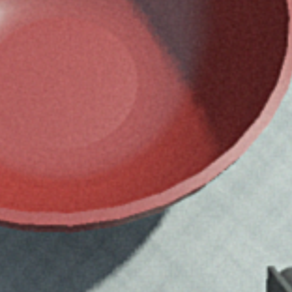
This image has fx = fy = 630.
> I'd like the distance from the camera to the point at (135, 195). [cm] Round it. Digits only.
19
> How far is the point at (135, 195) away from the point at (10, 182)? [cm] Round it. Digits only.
4
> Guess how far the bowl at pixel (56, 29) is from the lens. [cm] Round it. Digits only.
23
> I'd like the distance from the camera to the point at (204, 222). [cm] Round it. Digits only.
21
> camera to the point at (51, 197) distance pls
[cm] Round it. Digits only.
19
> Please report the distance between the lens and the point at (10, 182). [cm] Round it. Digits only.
20
